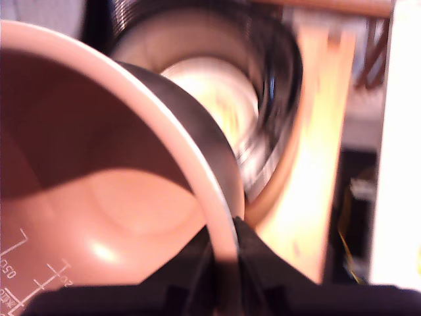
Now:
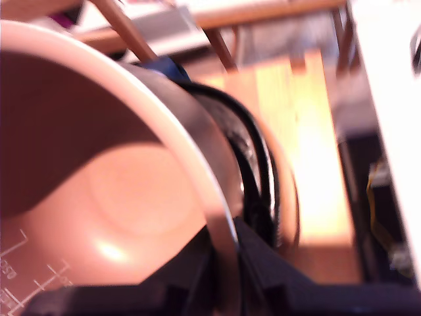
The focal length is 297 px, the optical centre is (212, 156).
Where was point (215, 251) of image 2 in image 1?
on the gripper
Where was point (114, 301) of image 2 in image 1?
on the gripper
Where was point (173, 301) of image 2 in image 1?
on the gripper
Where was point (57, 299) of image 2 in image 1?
on the gripper
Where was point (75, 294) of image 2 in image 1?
on the gripper
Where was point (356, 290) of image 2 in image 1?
on the gripper
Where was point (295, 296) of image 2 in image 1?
on the gripper
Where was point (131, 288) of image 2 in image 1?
on the gripper
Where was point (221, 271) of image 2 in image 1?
on the gripper
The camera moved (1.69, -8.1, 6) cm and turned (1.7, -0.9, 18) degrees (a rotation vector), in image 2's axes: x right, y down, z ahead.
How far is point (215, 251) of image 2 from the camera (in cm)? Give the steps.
Same point in image 1: it moves with the camera, so can't triangulate
Depth by eye ≈ 10.3 cm
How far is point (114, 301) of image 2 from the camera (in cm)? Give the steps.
Same point in image 1: it moves with the camera, so can't triangulate
Depth by eye ≈ 5.6 cm
